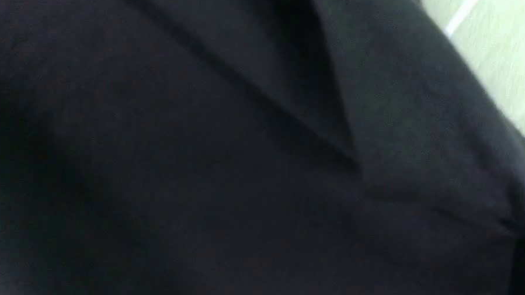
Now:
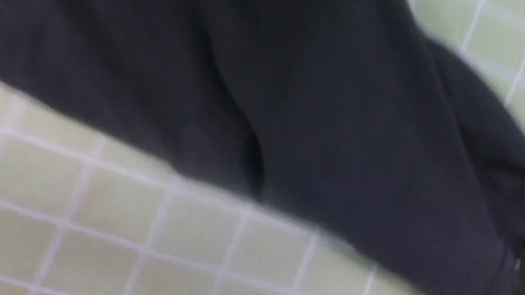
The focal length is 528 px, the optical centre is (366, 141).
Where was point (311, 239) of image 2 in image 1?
out of view
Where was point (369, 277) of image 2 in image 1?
out of view
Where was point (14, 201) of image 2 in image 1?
out of view
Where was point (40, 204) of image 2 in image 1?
out of view
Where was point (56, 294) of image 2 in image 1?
out of view
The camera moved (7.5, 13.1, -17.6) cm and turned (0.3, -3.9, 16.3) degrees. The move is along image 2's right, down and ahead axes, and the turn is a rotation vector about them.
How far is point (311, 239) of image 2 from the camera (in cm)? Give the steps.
Match in image 1: out of view, so can't triangulate
Depth ~ 35.5 cm
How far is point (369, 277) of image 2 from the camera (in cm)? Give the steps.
Match in image 1: out of view, so can't triangulate
Depth ~ 36.7 cm
